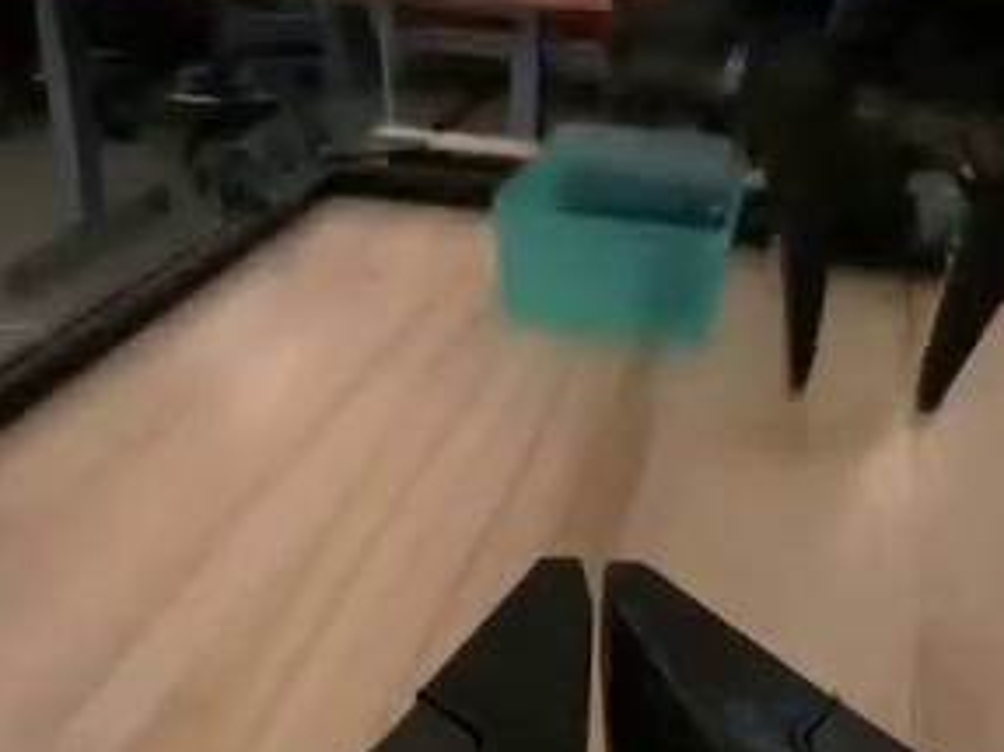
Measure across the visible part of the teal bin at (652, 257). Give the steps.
True size: about 12.3 cm
Edges: (494, 212), (729, 247)
Size in the image = sqrt((729 - 494)^2 + (247 - 212)^2) = 238 px
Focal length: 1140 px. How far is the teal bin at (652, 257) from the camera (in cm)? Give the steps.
Distance from the camera = focal length * true size / size in the image = 1140 * 12.3 / 238 = 58.9 cm
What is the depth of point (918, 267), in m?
0.709
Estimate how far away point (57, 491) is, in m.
0.461
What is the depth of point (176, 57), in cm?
357.8
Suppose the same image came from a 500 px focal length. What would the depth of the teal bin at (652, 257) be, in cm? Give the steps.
Distance from the camera = focal length * true size / size in the image = 500 * 12.3 / 238 = 25.8 cm
